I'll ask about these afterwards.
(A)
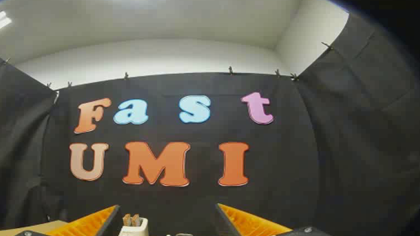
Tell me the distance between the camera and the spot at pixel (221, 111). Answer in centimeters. 110.8
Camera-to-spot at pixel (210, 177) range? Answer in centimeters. 93.4
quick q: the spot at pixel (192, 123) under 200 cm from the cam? Yes.
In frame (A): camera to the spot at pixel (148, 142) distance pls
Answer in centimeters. 96.9
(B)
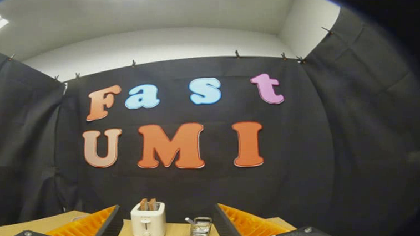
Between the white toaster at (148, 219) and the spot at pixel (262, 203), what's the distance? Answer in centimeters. 62.6
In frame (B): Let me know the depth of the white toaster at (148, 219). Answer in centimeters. 59.3
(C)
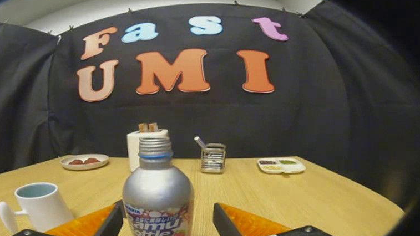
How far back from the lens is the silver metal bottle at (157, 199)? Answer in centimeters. 13.9
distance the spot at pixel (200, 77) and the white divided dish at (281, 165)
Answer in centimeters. 58.5
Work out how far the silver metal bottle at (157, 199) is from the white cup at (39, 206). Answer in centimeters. 20.8
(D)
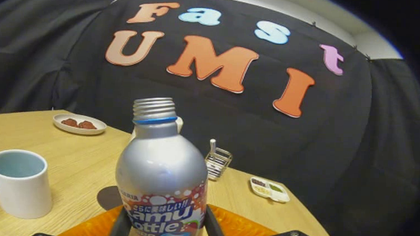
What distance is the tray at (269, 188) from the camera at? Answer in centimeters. 65.6
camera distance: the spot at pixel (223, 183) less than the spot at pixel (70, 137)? No.
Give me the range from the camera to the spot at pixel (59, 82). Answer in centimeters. 69.7
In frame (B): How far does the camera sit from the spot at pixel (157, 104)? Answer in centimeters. 104.5
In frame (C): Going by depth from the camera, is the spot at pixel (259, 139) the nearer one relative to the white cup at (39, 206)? No.
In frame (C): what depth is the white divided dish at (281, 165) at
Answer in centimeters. 65.6
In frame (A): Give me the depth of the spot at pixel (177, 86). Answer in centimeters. 114.9
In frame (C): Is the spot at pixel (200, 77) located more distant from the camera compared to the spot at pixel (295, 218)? Yes.
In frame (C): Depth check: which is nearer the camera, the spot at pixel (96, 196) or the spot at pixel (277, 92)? spot at pixel (96, 196)
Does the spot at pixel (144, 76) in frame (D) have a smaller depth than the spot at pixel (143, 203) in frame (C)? No.
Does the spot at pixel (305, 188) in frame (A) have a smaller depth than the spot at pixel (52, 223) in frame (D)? No.
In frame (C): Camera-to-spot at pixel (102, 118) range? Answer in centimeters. 86.3
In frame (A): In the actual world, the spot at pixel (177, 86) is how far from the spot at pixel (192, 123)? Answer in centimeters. 30.7
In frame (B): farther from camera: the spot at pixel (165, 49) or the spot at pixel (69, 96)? spot at pixel (165, 49)
